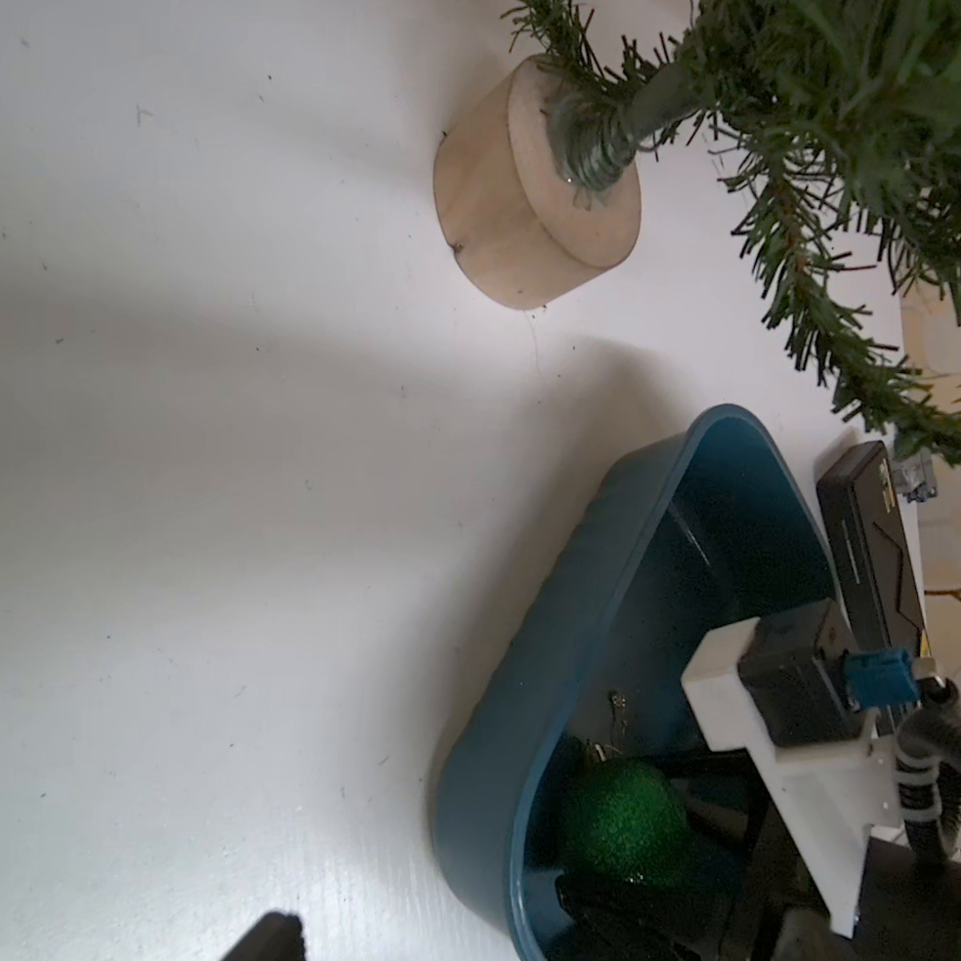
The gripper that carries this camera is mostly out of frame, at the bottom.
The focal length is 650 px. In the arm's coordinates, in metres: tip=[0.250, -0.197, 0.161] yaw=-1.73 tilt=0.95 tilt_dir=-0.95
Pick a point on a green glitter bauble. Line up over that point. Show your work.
Green glitter bauble: pixel (626, 815)
Spot straight below the gripper: (202, 805)
Gap right in the picture ≈ 0.150 m
Gap up in the picture ≈ -0.017 m
Picture right, in the arm's axes = (cos(yaw), sin(yaw)) = (cos(-1.73), sin(-1.73)) = (-0.159, -0.987)
Picture up, in the arm's axes = (-sin(yaw), cos(yaw)) = (0.987, -0.159)
Move = gap right × picture right + gap up × picture up = 0.150 × (-0.159, -0.987) + (-0.017) × (0.987, -0.159) = (-0.041, -0.145) m
New position = tip + move = (0.250, -0.197) + (-0.041, -0.145) = (0.209, -0.342) m
Distance to move = √((-0.041)² + (-0.145)²) = 0.151 m
Lined up to begin with (within 0.02 m)? 0.151 ≥ 0.02, so no
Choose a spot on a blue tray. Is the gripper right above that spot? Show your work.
Blue tray: pixel (691, 551)
Spot straight below the gripper: (202, 805)
Gap right in the picture ≈ 0.252 m
Gap up in the picture ≈ 0.102 m
Picture right, in the arm's axes = (cos(yaw), sin(yaw)) = (cos(-1.73), sin(-1.73)) = (-0.159, -0.987)
Picture up, in the arm's axes = (-sin(yaw), cos(yaw)) = (0.987, -0.159)
Move = gap right × picture right + gap up × picture up = 0.252 × (-0.159, -0.987) + 0.102 × (0.987, -0.159) = (0.061, -0.265) m
New position = tip + move = (0.250, -0.197) + (0.061, -0.265) = (0.311, -0.462) m
Distance to move = √(0.061² + (-0.265)²) = 0.272 m
Lined up (within 0.02 m)? 0.272 ≥ 0.02, so no
